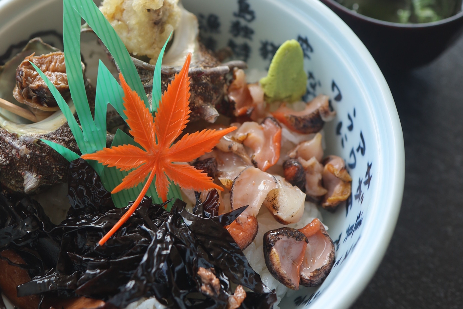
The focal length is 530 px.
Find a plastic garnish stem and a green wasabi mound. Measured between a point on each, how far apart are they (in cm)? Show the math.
Plastic garnish stem: at (129, 211), depth ≈ 16.8 cm
Green wasabi mound: at (285, 74), depth ≈ 21.2 cm
Offset across the image ≈ 7.4 cm
Depth offset = 21.2 − 16.8 = 4.4 cm
Straight-line distance = √(offset across the image² + depth offset²) = √(7.4² + 4.4²) = 8.6 cm
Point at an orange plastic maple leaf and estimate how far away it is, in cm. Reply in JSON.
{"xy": [160, 145], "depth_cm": 17.4}
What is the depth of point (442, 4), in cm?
27.6
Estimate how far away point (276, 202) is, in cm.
18.5
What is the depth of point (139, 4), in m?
0.19
